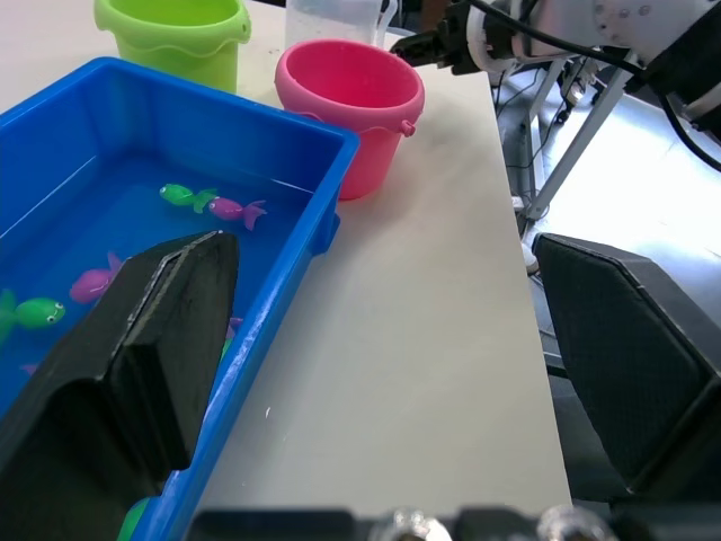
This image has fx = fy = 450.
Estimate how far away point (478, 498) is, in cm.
23.8
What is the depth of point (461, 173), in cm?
44.8
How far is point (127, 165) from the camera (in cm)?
33.8
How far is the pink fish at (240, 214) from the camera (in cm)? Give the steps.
True size ≈ 3.3 cm
Opposite edges: (212, 212), (260, 216)
Apparent size = √((260 - 212)² + (216 - 212)²) = 48 px
Distance from the camera = focal length · true size / apparent size = 450 · 3.3 / 48 = 30.9 cm
